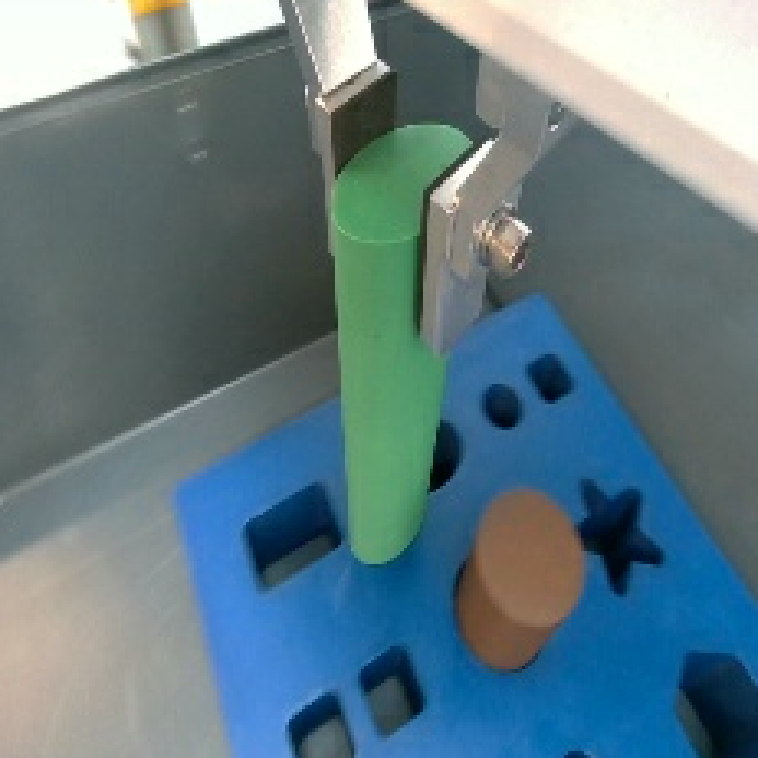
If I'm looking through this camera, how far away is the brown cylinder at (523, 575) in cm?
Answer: 18.7 cm
